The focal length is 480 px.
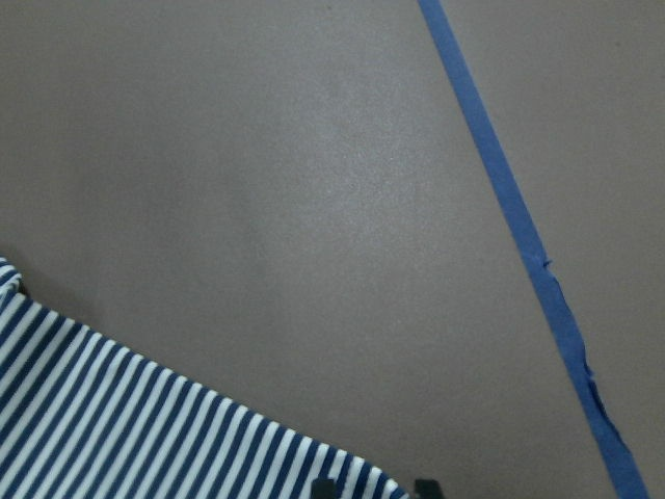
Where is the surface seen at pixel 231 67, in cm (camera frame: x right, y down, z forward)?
(-4.8, -8.5, 22.4)

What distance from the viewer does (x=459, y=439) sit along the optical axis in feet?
0.548

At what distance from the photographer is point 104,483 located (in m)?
0.161

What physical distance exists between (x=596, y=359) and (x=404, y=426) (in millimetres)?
75

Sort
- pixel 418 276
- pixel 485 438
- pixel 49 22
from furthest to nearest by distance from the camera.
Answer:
pixel 49 22 > pixel 418 276 > pixel 485 438

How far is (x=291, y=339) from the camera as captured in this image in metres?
0.180

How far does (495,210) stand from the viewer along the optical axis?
0.644 ft

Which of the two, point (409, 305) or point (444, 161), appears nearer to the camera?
point (409, 305)

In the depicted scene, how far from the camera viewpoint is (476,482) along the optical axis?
6.38 inches

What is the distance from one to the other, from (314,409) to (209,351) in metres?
0.045

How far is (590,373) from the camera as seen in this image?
0.173 metres

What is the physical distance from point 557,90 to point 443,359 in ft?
0.434

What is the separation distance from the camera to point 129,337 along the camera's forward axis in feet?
0.599

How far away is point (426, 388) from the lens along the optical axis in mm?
173

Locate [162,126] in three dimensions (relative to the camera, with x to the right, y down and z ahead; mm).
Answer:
(-76, -54, 214)

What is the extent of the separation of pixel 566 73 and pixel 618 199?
0.211 ft

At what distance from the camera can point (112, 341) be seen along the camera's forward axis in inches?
7.01

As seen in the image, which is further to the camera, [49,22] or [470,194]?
[49,22]

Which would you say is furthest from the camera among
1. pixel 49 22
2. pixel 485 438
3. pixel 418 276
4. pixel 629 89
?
pixel 49 22

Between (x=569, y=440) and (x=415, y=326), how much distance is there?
65 mm

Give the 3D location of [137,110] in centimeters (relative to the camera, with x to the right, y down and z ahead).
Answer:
(-8.9, -6.2, 21.7)

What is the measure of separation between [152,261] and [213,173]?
45 mm
